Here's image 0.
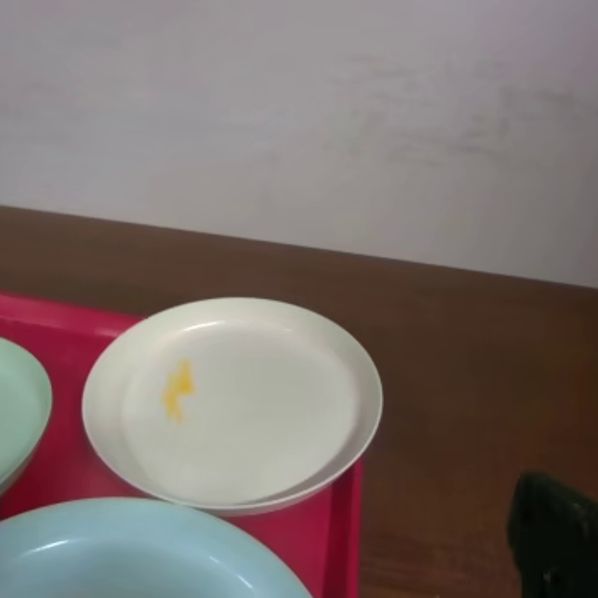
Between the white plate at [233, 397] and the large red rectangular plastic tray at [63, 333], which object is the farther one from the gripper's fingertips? the large red rectangular plastic tray
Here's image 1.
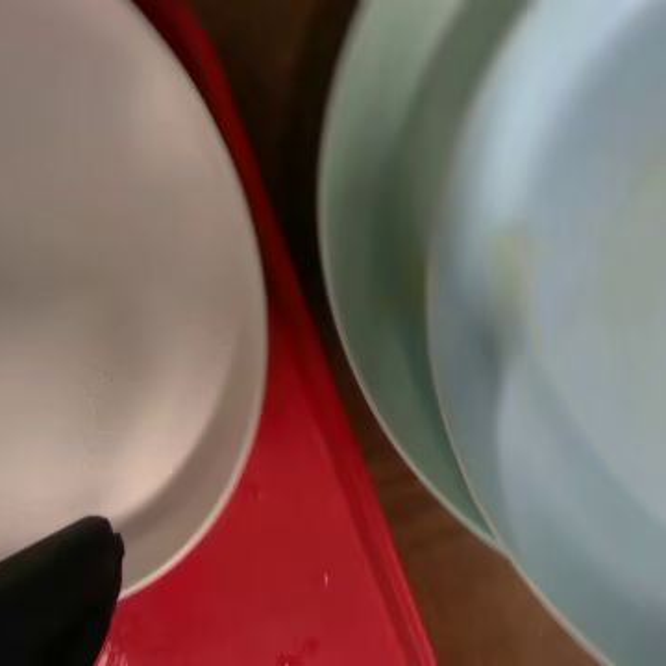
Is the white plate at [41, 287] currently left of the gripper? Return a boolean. true
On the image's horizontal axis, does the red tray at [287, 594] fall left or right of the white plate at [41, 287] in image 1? right
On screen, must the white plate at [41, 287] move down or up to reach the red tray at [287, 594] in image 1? down
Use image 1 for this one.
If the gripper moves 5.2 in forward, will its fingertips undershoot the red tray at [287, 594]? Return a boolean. false
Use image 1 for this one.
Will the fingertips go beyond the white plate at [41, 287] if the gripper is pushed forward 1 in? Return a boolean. false
